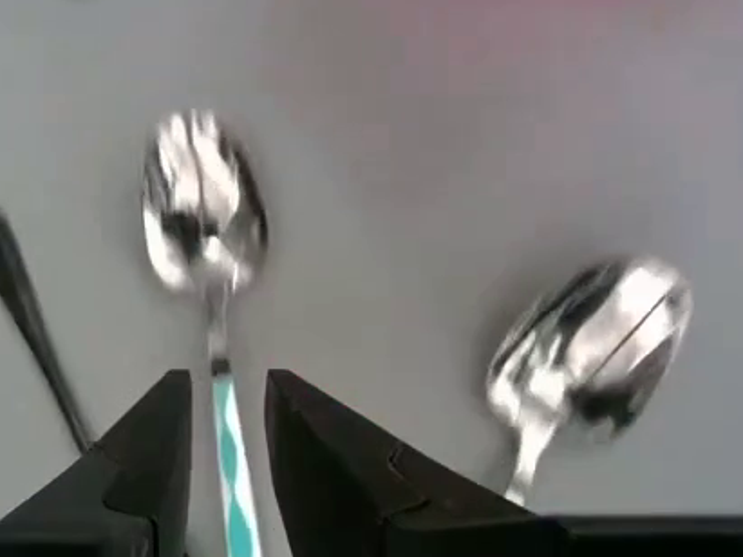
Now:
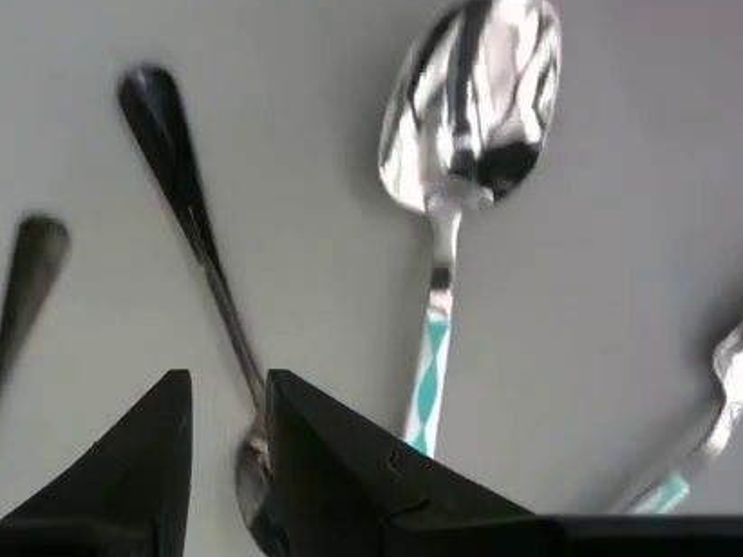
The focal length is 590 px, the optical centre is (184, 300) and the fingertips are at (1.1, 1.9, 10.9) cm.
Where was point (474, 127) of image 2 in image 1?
[208, 217]
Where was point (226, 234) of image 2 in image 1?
[58, 339]
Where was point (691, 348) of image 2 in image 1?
[468, 389]
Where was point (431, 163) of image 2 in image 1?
[190, 251]
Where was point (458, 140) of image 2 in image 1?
[201, 229]
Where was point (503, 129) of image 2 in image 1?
[231, 214]
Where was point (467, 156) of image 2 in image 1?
[216, 241]
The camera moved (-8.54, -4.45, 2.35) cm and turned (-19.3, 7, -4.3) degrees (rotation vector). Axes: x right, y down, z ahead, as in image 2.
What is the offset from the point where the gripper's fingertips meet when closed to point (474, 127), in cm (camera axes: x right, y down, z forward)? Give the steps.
Same point in image 1: (208, 217)
Lens distortion: small
Corrected for the turn = (208, 217) rotated by (19.3, -7, 4.3) degrees = (149, -6)
Parallax in x = 149 - 474 = -325 px
Pixels from centre = 149 - 184 = -35 px
Depth = (focal length * move right - pixels from centre * move ahead) / parallax = (590 * (-8.54) - (-35) * 2.35) / (-325) = (-5038.6 - (-82.25)) / (-325) = -4956.35 / (-325) = 15.3 cm
Right of the camera = (x - centre x) * depth / focal length = (474 - 184) * 15.3 / 590 = 7.5 cm
Down from the camera = (y - centre y) * depth / focal length = (127 - 300) * 15.3 / 590 = -4.5 cm
Offset = (right, down, depth) - fingertips = (7.5, -4.5, 15.3) - (1.1, 1.9, 10.9) = (6.4, -6.4, 4.4) cm
Between the fingers? no
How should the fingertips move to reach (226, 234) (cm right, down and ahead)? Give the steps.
Same point in image 1: (58, 339)
Lens distortion: small
Corrected for the turn = (58, 339) rotated by (19.3, -7, 4.3) degrees = (-22, 120)
Parallax in x = -22 - 226 = -248 px
Pixels from centre = -22 - 184 = -206 px
Depth = (focal length * move right - pixels from centre * move ahead) / parallax = (590 * (-8.54) - (-206) * 2.35) / (-248) = (-5038.6 - (-484.1)) / (-248) = -4554.5 / (-248) = 18.4 cm
Right of the camera = (x - centre x) * depth / focal length = (226 - 184) * 18.4 / 590 = 1.3 cm
Down from the camera = (y - centre y) * depth / focal length = (234 - 300) * 18.4 / 590 = -2.1 cm
Offset = (right, down, depth) - fingertips = (1.3, -2.1, 18.4) - (1.1, 1.9, 10.9) = (0.2, -4.0, 7.5) cm
Between the fingers? no
